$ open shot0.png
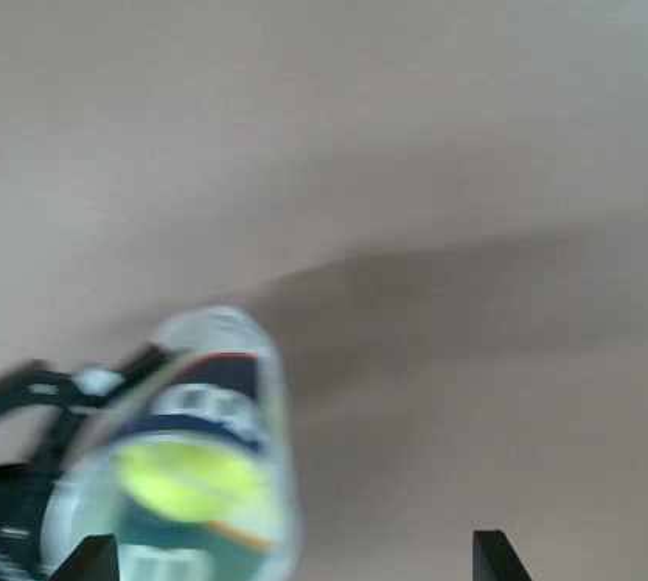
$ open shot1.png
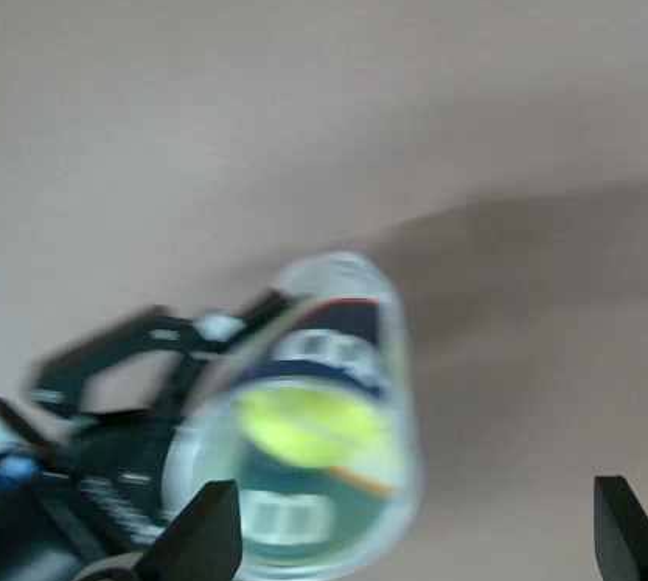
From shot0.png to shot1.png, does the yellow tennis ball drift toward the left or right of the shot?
right
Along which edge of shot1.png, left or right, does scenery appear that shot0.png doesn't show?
left
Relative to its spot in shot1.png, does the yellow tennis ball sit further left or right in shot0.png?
left
